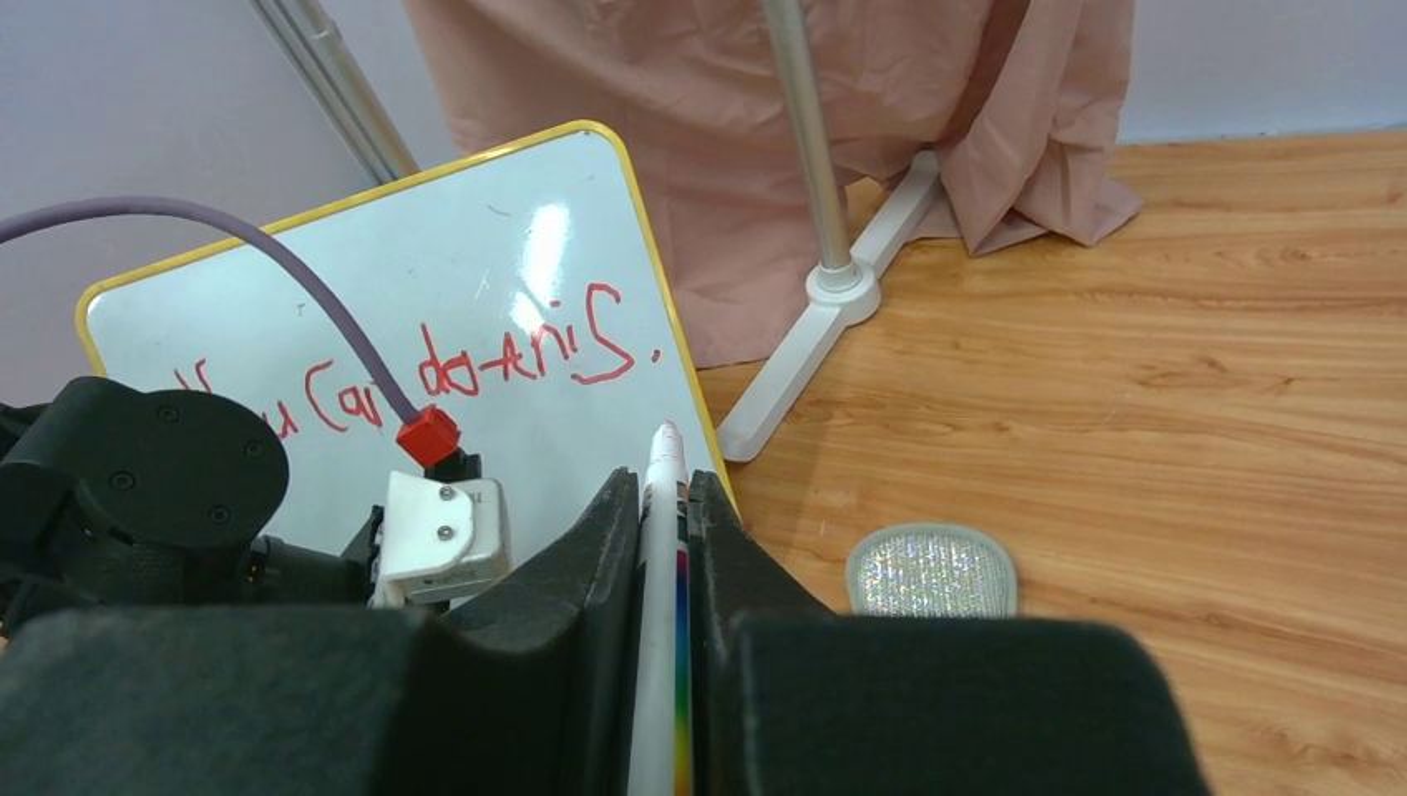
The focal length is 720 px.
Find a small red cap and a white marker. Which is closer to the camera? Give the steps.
Small red cap: at (427, 438), depth ≈ 28.6 cm
White marker: at (661, 722), depth ≈ 8.9 cm
Compare the depths: 8.9 < 28.6
Answer: white marker
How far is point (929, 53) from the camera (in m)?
0.463
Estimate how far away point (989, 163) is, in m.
0.521
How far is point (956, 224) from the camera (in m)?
0.618
